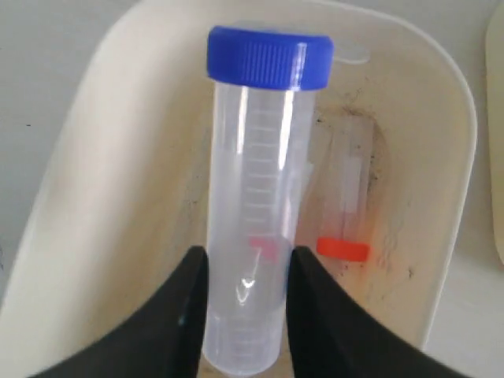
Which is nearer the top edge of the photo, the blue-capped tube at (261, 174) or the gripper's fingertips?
the blue-capped tube at (261, 174)
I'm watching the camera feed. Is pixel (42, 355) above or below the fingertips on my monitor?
below
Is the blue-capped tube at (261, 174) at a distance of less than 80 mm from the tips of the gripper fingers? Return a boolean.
true
